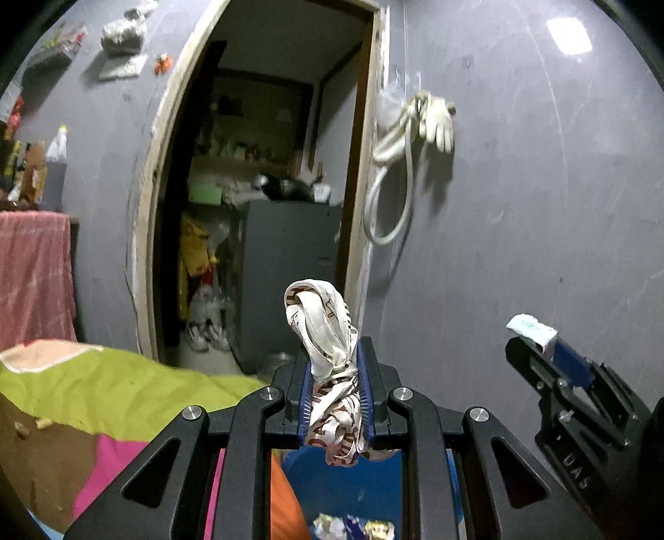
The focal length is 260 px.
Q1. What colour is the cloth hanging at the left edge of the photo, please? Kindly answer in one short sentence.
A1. The hanging cloth is pinkish red.

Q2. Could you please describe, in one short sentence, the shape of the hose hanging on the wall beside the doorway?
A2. The hose hangs in a rounded loop.

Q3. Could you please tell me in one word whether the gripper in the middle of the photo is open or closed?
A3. Closed

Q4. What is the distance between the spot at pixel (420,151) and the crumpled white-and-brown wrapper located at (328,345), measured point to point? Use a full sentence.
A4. From the spot at pixel (420,151) to the crumpled white-and-brown wrapper located at (328,345) it is 86 centimeters.

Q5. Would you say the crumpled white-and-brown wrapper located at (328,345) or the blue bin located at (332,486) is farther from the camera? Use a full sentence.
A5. Of the crumpled white-and-brown wrapper located at (328,345) and the blue bin located at (332,486), the camera is farther from the blue bin.

